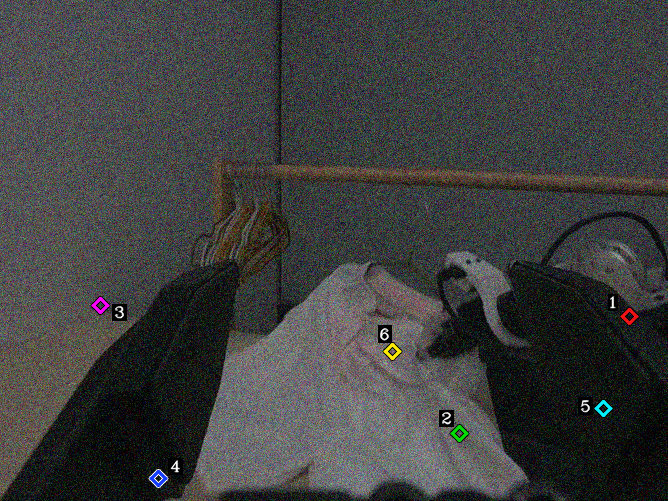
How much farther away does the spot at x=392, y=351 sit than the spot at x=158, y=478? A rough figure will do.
0.44 meters

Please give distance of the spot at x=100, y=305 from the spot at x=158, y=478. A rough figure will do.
0.89 meters

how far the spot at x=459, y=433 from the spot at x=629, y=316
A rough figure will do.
0.40 meters

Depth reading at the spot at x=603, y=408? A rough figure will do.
0.07 meters

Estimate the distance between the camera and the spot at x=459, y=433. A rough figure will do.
0.42 meters

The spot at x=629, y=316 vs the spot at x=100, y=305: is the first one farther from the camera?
Nope

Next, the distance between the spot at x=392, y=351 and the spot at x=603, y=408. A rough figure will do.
0.45 meters

